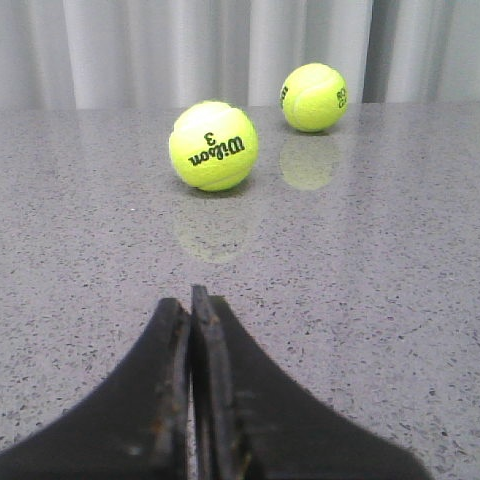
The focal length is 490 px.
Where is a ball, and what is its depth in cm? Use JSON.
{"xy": [213, 142], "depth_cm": 35.5}
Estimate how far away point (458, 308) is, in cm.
24.4
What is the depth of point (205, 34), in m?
0.621
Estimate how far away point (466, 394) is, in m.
0.196
